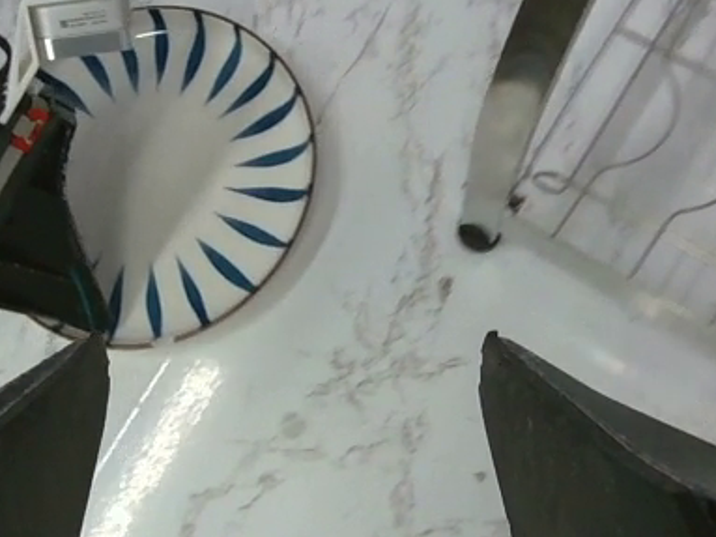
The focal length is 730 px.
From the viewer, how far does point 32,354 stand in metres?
0.40

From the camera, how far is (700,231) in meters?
0.39

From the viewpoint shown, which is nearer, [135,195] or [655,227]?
[655,227]

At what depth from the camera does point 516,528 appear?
0.13m

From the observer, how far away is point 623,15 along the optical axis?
1.379 feet

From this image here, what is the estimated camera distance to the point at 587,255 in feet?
1.27

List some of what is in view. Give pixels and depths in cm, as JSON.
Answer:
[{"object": "striped plate", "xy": [215, 150], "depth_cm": 42.3}]

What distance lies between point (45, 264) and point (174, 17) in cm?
17.9

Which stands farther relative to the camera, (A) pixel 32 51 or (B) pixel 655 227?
(B) pixel 655 227

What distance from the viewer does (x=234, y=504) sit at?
373 mm

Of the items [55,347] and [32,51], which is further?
[55,347]

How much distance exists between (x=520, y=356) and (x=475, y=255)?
0.27 metres

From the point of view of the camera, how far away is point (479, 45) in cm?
42.4

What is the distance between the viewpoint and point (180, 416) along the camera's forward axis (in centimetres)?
38.7

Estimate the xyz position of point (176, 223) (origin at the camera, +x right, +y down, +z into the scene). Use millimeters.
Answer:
(-105, -26, 415)

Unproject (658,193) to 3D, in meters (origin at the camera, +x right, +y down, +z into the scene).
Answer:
(0.157, -0.039, 0.393)

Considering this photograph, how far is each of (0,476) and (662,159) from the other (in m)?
0.38

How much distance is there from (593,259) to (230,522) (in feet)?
0.76
